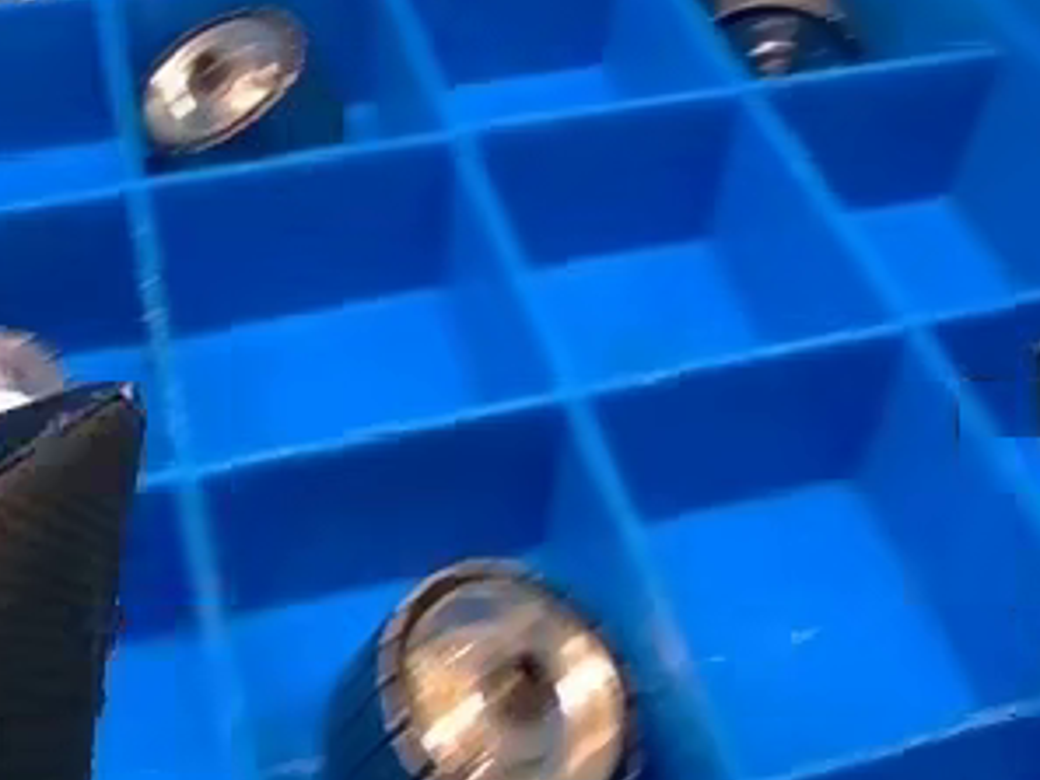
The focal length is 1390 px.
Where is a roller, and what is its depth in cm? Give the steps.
Position in the image: (484, 697)
Opposite edges: (332, 718), (631, 685)
Apparent size = √((631 - 332)² + (718 - 685)²) = 301 px
Actual size ≈ 3.7 cm
Distance = focal length × actual size / apparent size = 1390 × 3.7 / 301 = 17.1 cm
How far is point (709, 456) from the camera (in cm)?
20.7
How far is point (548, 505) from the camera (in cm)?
20.1
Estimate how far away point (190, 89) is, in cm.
24.2
